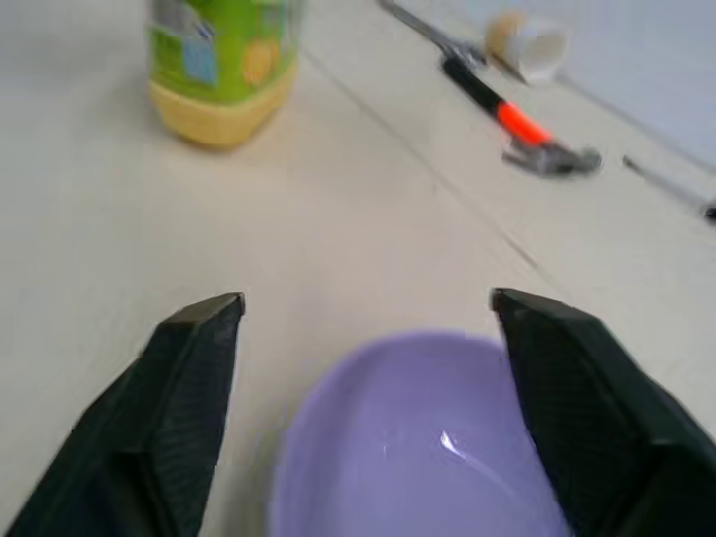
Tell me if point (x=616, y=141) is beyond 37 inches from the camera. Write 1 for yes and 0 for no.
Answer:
0
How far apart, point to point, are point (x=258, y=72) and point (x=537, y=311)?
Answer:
21.7 centimetres
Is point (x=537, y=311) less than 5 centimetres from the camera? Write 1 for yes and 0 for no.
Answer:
0
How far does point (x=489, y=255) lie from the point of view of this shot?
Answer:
28.5 centimetres
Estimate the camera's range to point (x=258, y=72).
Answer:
24.3 centimetres
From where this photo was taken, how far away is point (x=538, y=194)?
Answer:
34.8 centimetres
